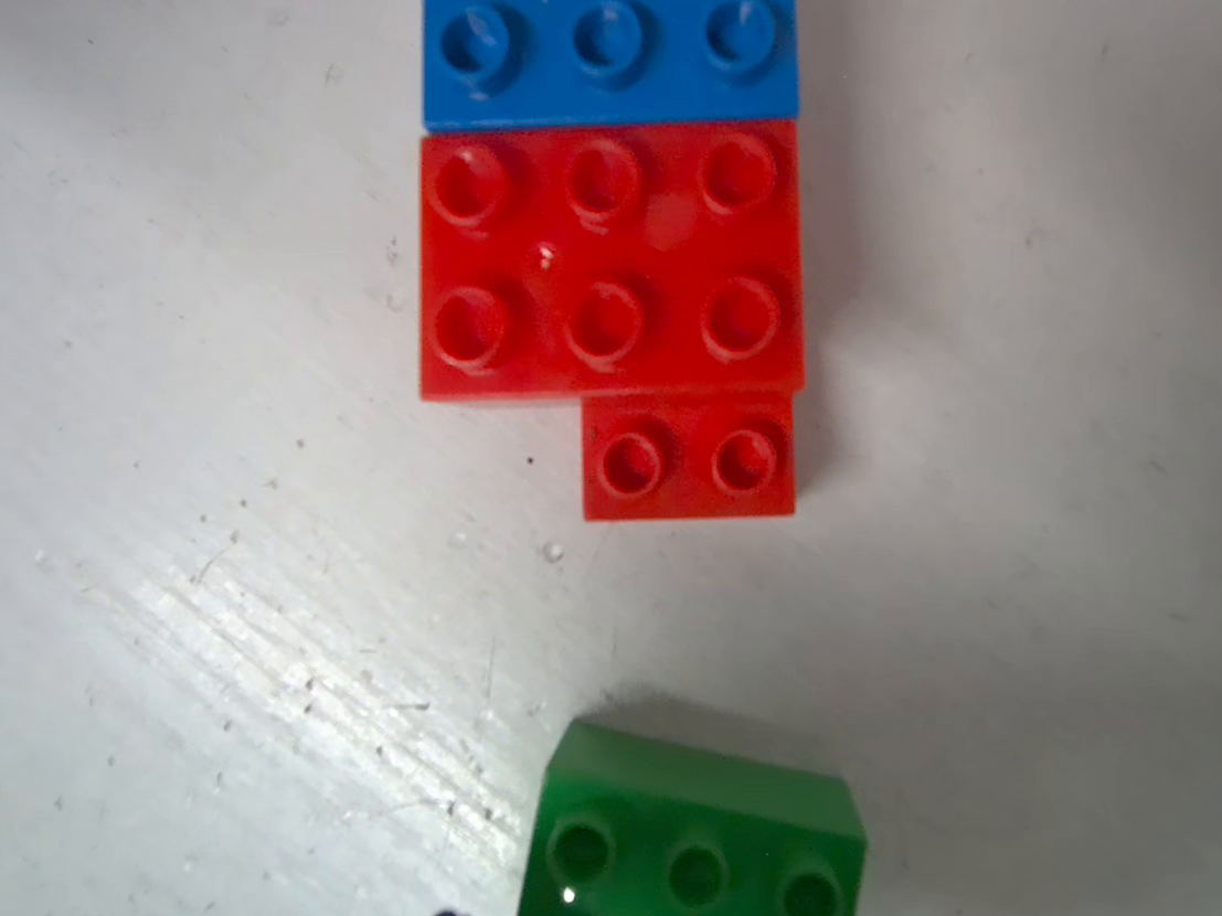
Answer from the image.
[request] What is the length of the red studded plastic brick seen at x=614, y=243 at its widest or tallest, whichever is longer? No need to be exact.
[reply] ~5 cm
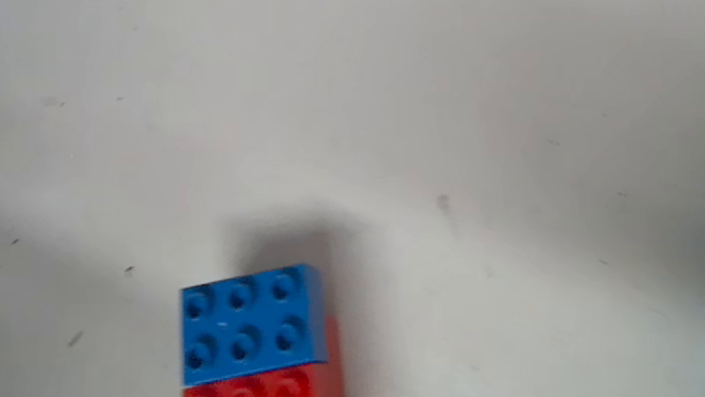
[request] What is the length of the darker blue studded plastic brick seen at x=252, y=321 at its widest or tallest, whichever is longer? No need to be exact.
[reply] ~5 cm
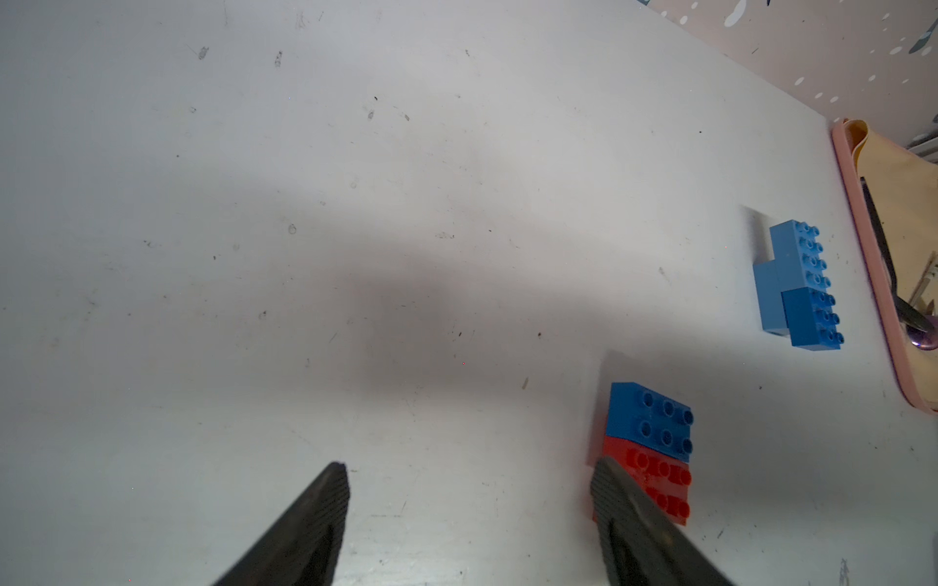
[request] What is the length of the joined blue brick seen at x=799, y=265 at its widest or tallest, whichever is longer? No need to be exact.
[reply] ~6 cm
